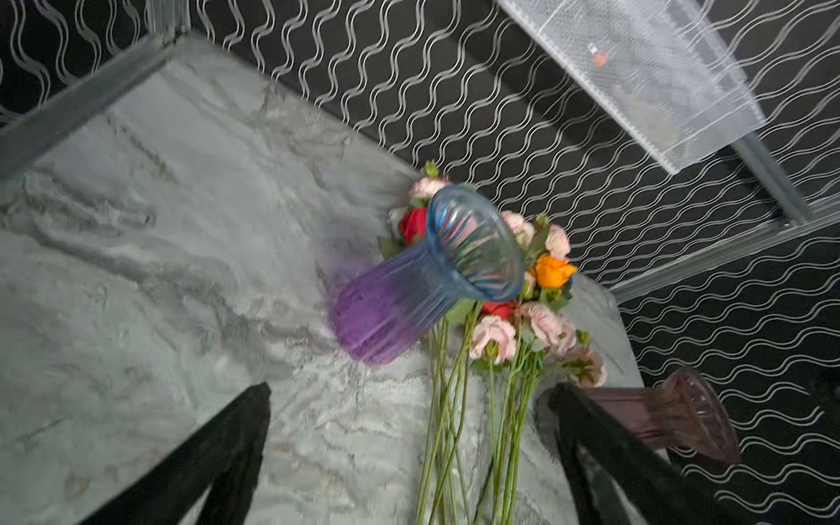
Prompt: From the wrist camera's view, which side of the pale pink bloom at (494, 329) faces away from the gripper: right or left?
Response: right

Prompt: Suppose the robot picks up the pale pink bloom, then the pink vase. Which way does its hand move between the picks, right or left?
Response: right

Prompt: In the camera's view, which way, left or right, should the pink vase be pushed to move it away from the gripper?
Response: right

Prompt: If the photo were flipped upside down, which of the pale pink bloom or the pink vase would end up nearer the top edge?
Response: the pink vase

